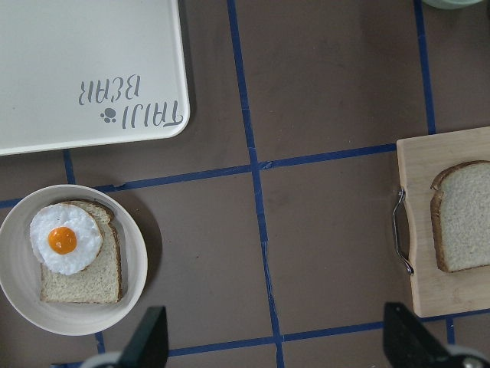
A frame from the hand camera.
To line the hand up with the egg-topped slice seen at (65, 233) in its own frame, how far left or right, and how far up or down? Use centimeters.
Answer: Left by 24.1 cm, down by 3.1 cm
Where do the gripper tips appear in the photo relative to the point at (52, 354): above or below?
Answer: Above
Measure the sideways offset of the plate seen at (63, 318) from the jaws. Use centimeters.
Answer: Left by 25.8 cm
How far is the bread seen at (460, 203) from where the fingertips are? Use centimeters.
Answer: Around 38.5 cm
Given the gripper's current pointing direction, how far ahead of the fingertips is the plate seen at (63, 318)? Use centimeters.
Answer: Around 30.3 cm
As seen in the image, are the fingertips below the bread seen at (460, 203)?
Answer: Yes
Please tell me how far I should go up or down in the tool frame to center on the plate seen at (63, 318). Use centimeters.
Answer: Down by 15.1 cm
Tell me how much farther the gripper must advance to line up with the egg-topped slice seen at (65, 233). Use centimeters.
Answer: Around 28.6 cm
